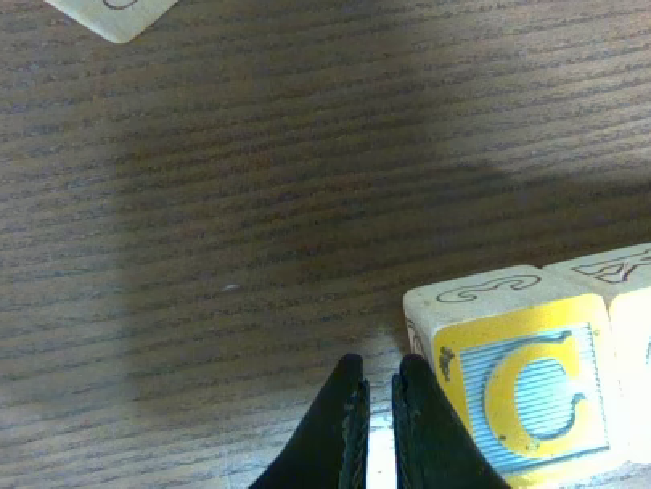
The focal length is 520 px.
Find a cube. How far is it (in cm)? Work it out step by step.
Position in the image: (507, 325)
Opposite edges: (446, 392), (613, 358)
Apparent size = sqrt((613 - 446)**2 + (392 - 358)**2) = 170 px
Actual size ~ 2.8 cm
Distance = focal length * actual size / apparent size = 520 * 2.8 / 170 = 8.6 cm
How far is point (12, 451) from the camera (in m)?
0.104
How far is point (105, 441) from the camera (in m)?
0.106
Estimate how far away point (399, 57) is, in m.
0.110
